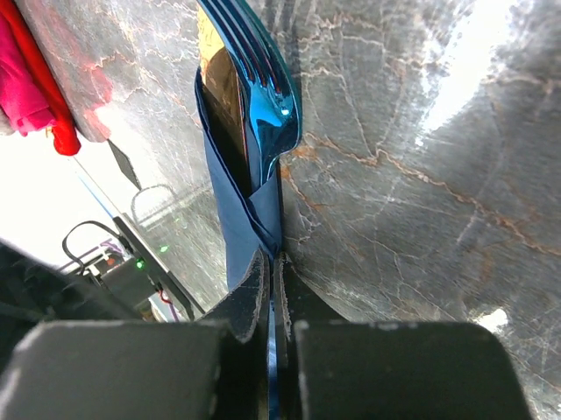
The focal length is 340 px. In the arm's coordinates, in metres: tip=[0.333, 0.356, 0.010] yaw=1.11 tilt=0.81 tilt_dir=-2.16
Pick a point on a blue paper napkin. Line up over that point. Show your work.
Blue paper napkin: at (230, 223)
Going straight down, the gripper lands at: (280, 253)
Gap right in the picture ≈ -0.021 m
Gap up in the picture ≈ 0.012 m
Picture right, in the arm's axes = (cos(yaw), sin(yaw)) = (cos(1.11), sin(1.11)) = (0.445, 0.896)
Picture up, in the arm's axes = (-sin(yaw), cos(yaw)) = (-0.896, 0.445)
Move = gap right × picture right + gap up × picture up = -0.021 × (0.445, 0.896) + 0.012 × (-0.896, 0.445) = (-0.020, -0.013) m
New position = tip + move = (0.333, 0.356) + (-0.020, -0.013) = (0.313, 0.343) m
Distance to move = √((-0.020)² + (-0.013)²) = 0.024 m
Lined up before the move (within 0.02 m)? 0.024 ≥ 0.02, so no
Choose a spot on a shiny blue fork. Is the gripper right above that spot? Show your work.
Shiny blue fork: at (263, 96)
Going straight down, the gripper lands at: (280, 253)
Gap right in the picture ≈ 0.001 m
Gap up in the picture ≈ 0.076 m
Picture right, in the arm's axes = (cos(yaw), sin(yaw)) = (cos(1.11), sin(1.11)) = (0.445, 0.896)
Picture up, in the arm's axes = (-sin(yaw), cos(yaw)) = (-0.896, 0.445)
Move = gap right × picture right + gap up × picture up = 0.001 × (0.445, 0.896) + 0.076 × (-0.896, 0.445) = (-0.068, 0.035) m
New position = tip + move = (0.333, 0.356) + (-0.068, 0.035) = (0.265, 0.391) m
Distance to move = √((-0.068)² + 0.035²) = 0.076 m
Lined up (within 0.02 m)? 0.076 ≥ 0.02, so no
